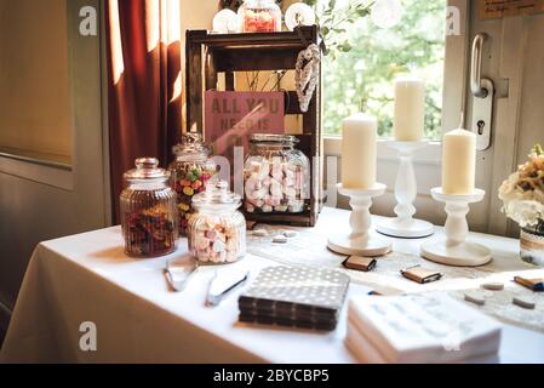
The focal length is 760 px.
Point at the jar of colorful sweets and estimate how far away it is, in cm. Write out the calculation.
Pixel: (189, 173)
Edge pixels: (181, 234), (195, 133)
Apparent size = √((195 − 181)² + (234 − 133)²) = 102 px
Actual size ≈ 21.7 cm
Distance from the camera = focal length × actual size ÷ apparent size = 760 × 21.7 ÷ 102 = 161.7 cm
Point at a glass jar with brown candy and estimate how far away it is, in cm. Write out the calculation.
Pixel: (148, 210)
Edge pixels: (145, 158), (150, 256)
Apparent size = √((150 − 145)² + (256 − 158)²) = 98 px
Actual size ≈ 19.3 cm
Distance from the camera = focal length × actual size ÷ apparent size = 760 × 19.3 ÷ 98 = 149.7 cm
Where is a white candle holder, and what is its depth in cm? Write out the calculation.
Pixel: (406, 197)
Edge pixels: (405, 237), (406, 142)
Apparent size = √((406 − 405)² + (237 − 142)²) = 95 px
Actual size ≈ 20.3 cm
Distance from the camera = focal length × actual size ÷ apparent size = 760 × 20.3 ÷ 95 = 162.4 cm
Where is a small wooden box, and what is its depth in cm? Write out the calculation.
Pixel: (256, 60)
Edge pixels: (205, 30), (321, 205)
Apparent size = √((321 − 205)² + (205 − 30)²) = 210 px
Actual size ≈ 48.5 cm
Distance from the camera = focal length × actual size ÷ apparent size = 760 × 48.5 ÷ 210 = 175.5 cm
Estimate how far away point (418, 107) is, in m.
1.57
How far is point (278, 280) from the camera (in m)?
1.28
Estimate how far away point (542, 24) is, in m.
1.56
